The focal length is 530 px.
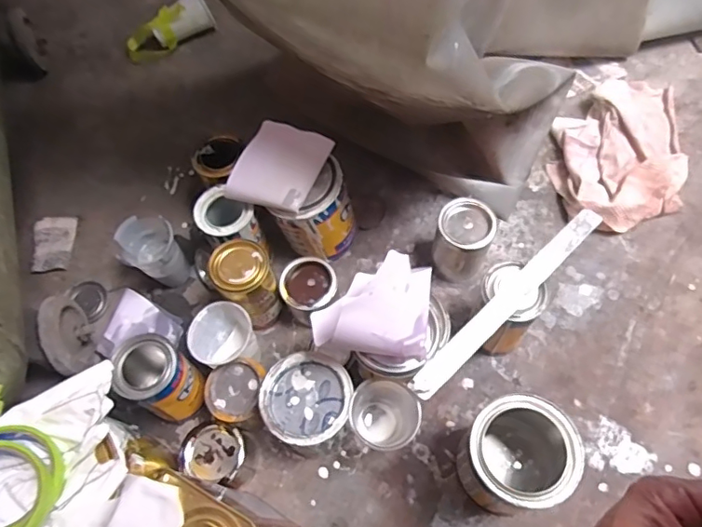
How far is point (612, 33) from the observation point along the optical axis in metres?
0.87

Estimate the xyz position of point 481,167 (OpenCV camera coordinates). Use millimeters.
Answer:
(214, -158, 866)

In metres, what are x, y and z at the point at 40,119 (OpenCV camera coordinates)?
(-0.584, -0.271, 0.997)

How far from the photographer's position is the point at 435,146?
2.760 feet

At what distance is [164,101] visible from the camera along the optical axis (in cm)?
95.0

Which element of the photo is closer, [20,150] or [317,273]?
[317,273]

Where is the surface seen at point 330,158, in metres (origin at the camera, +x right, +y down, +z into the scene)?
(-0.026, -0.132, 0.669)

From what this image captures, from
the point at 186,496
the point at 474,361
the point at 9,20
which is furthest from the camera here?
the point at 9,20

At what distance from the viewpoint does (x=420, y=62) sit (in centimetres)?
43.0

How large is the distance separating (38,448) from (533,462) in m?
0.52

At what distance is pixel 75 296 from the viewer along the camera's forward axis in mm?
797

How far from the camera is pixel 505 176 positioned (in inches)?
29.88

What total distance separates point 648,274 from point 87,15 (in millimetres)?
1134

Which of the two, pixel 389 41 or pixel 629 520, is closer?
pixel 629 520

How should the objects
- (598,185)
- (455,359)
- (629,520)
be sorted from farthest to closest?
(598,185) > (455,359) > (629,520)

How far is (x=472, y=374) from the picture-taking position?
2.279 ft

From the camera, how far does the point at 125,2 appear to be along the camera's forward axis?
1064 millimetres

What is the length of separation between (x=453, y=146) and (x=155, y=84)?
56.3 cm

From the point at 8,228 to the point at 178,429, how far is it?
0.32 m

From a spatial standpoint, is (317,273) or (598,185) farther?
(598,185)

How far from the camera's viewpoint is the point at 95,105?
96.8 cm

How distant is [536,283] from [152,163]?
2.083 feet

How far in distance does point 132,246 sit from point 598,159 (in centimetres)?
69.8
